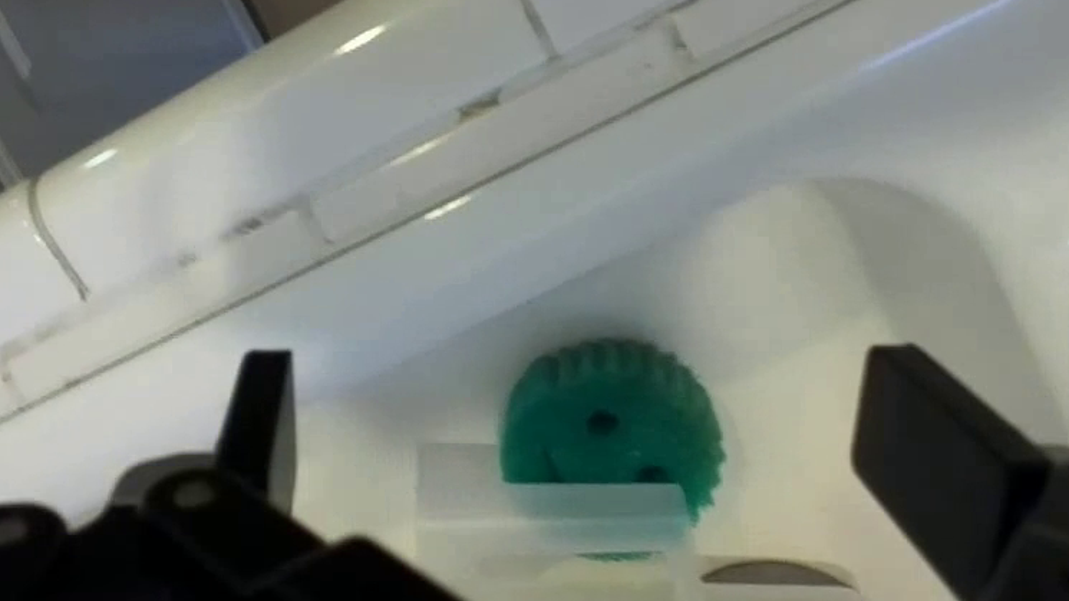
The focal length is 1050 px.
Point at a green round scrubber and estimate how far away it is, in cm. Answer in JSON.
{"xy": [611, 418], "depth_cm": 46.9}
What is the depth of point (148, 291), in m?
0.32
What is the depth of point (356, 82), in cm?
28.6
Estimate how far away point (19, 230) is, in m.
0.32
